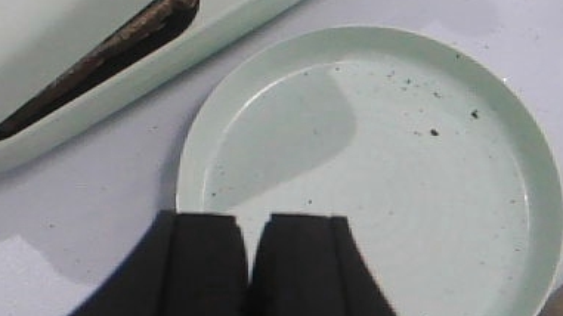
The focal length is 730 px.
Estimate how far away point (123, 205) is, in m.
0.374
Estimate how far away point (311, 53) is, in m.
0.397
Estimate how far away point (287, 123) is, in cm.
38.5
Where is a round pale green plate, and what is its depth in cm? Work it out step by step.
Location: (373, 126)
Endpoints: (230, 74), (553, 278)
Span in pixels = √((553 - 230)² + (278 - 74)²) = 382 px
Physical span ≈ 18.3 cm
Distance from the camera = focal length × physical span / span in pixels = 730 × 18.3 / 382 = 35.0 cm
